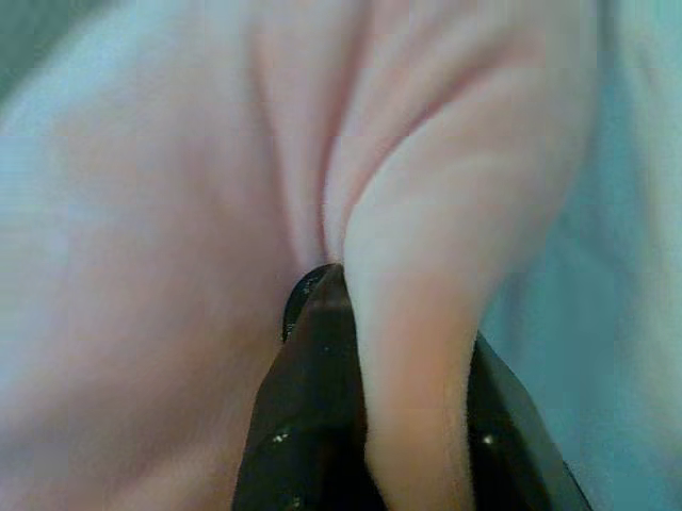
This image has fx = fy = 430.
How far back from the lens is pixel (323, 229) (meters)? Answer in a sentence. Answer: The estimated depth of pixel (323, 229) from the camera is 0.096 meters.
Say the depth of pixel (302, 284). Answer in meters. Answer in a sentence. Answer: Pixel (302, 284) appears at a camera distance of 0.096 meters.
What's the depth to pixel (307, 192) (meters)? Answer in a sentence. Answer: Seen from the camera, pixel (307, 192) lies at a depth of 0.098 meters.
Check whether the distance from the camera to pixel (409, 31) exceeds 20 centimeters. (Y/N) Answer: N.
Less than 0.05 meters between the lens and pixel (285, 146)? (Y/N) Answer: N.
